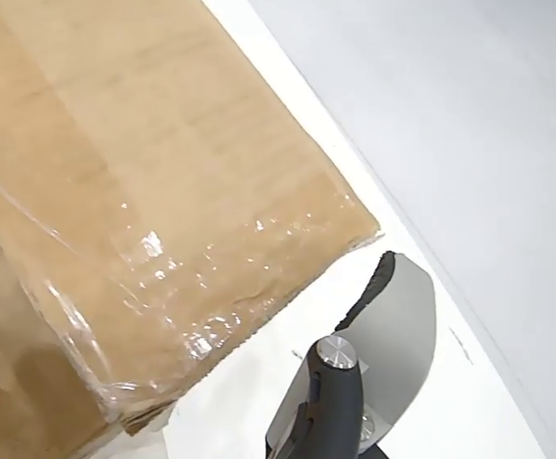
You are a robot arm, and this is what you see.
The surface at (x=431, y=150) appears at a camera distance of 1.43 m.
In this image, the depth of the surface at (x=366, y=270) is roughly 0.36 m.
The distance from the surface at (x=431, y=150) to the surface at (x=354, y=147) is 0.30 m.
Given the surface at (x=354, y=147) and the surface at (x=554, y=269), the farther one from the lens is the surface at (x=554, y=269).
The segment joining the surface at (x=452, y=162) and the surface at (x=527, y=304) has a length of 0.51 m.
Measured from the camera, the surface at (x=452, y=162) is 1.45 m away.
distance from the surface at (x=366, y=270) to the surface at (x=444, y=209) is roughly 1.11 m
